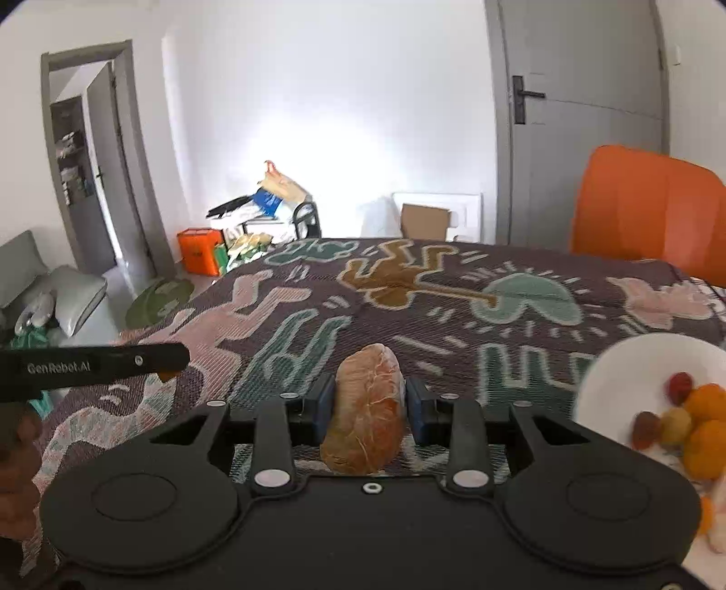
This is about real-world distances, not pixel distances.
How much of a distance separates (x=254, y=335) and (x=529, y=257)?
1.141 feet

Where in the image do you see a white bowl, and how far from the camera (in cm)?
[635, 363], 18.4 cm

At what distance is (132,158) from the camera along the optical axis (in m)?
1.97

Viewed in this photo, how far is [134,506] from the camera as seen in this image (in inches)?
1.56

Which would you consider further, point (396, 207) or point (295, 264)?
point (396, 207)

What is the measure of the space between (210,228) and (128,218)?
0.93m

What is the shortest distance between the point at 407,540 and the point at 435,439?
0.05 m

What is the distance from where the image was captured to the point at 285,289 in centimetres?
39.9

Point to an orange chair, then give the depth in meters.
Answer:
(649,209), 0.507 meters

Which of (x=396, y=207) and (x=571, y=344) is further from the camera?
(x=396, y=207)

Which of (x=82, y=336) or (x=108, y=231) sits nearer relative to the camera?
(x=82, y=336)

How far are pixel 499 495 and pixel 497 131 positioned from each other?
1.61 m

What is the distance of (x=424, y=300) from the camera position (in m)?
0.34

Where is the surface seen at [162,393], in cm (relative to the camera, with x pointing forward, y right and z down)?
(25.0, -18.5, 8.2)

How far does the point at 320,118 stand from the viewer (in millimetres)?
1635

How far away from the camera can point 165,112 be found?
1946mm

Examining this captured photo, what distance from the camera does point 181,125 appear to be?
6.467 feet

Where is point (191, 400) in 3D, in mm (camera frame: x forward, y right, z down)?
(244, -150, 84)

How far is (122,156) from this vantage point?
1.98 metres
